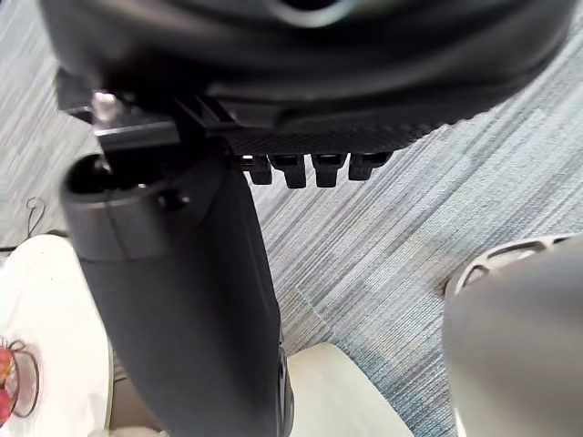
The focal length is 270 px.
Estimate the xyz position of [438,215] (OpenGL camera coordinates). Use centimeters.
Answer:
(28.3, 1.4, -54.7)

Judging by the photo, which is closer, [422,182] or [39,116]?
[422,182]

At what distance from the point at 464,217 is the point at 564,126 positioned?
23.4 centimetres

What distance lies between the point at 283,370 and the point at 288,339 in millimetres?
562

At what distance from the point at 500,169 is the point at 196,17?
62.6 cm

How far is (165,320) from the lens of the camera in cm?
5.5

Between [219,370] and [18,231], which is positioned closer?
[219,370]

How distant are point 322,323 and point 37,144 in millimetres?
1515

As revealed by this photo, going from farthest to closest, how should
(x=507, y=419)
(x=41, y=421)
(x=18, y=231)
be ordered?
(x=18, y=231)
(x=41, y=421)
(x=507, y=419)

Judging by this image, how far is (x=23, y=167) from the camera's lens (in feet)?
4.140

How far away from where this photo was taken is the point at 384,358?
1.759ft

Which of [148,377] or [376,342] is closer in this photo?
[148,377]

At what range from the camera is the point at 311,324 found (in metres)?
0.605

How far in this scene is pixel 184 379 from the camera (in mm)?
63

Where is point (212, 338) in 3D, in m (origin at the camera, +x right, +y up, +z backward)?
(-0.019, -0.026, -0.062)

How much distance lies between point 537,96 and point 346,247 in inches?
18.27

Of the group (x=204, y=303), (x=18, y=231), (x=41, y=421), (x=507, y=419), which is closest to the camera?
(x=204, y=303)

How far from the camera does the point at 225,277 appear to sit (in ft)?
0.198

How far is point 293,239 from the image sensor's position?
0.662 meters

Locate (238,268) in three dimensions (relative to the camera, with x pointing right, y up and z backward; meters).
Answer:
(-0.014, -0.011, -0.064)

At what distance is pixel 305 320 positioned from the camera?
61.2cm

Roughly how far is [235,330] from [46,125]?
1.687 meters

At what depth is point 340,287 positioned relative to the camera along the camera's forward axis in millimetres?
597
